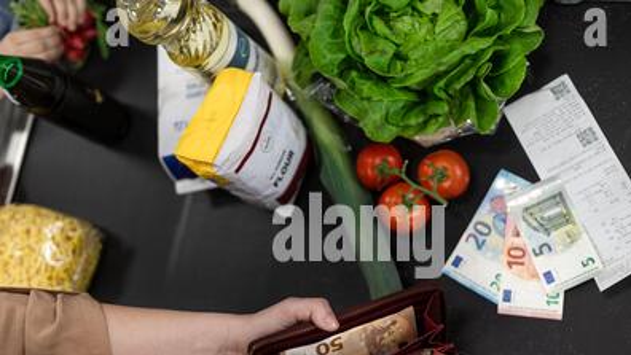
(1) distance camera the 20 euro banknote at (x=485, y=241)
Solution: 1.12 meters
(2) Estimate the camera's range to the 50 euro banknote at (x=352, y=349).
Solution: 1.01 meters
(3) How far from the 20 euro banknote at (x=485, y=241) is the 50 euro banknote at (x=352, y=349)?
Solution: 0.21 meters
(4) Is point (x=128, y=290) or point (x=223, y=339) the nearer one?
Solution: point (x=223, y=339)
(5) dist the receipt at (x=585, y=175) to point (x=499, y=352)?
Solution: 0.21 meters
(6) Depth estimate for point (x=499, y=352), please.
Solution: 1.09 meters
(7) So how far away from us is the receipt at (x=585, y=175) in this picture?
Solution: 1.10 meters
